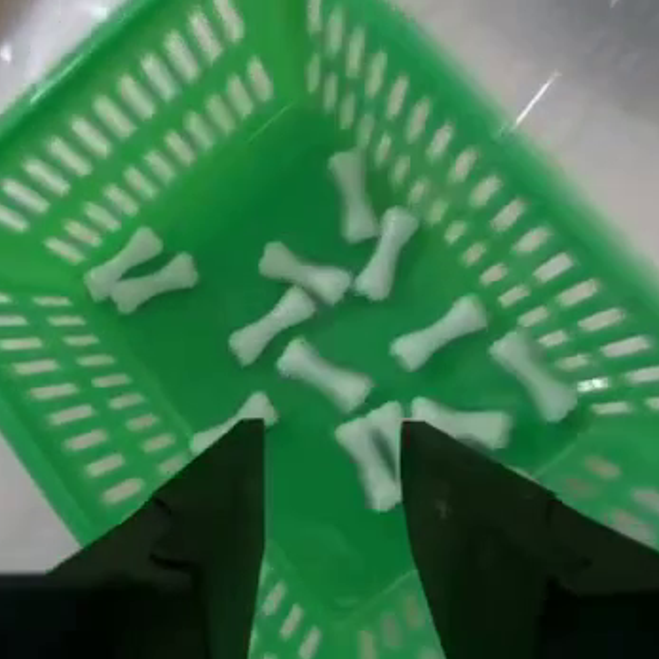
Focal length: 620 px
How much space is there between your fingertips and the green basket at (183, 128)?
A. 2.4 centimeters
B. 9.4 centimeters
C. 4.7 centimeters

B

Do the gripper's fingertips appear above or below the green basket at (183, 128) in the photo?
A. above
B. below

B

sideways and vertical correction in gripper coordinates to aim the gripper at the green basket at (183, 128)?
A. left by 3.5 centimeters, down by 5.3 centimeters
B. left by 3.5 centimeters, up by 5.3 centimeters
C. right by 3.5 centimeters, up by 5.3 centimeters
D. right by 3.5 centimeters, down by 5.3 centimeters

B

